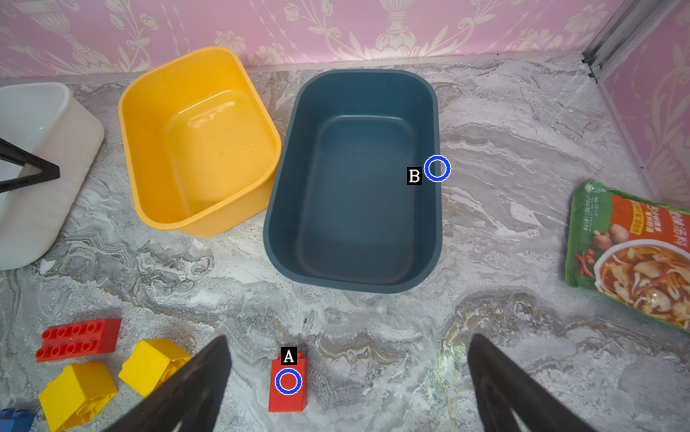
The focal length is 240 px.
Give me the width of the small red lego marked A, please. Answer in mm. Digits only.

34

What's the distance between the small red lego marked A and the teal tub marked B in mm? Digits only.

233

